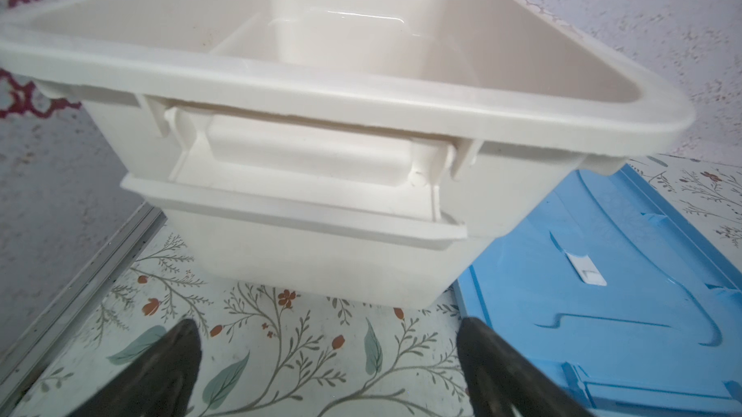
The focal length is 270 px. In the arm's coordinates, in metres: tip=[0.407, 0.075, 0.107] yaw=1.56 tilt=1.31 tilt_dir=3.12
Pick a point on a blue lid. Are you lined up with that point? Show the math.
Blue lid: pixel (642, 295)
Spot straight below the gripper: (324, 408)
Offset right in the image ≈ 0.263 m
Offset up in the image ≈ 0.071 m
Image right, in the arm's axes = (cos(yaw), sin(yaw)) = (cos(1.56), sin(1.56)) = (0.011, 1.000)
Image up, in the arm's axes = (-sin(yaw), cos(yaw)) = (-1.000, 0.011)
Move = offset right × image right + offset up × image up = 0.263 × (0.011, 1.000) + 0.071 × (-1.000, 0.011) = (-0.068, 0.264) m
New position = tip + move = (0.407, 0.075) + (-0.068, 0.264) = (0.339, 0.339) m
Length of the move = √((-0.068)² + 0.264²) = 0.273 m
Lined up (within 0.02 m)? 0.273 ≥ 0.02, so no
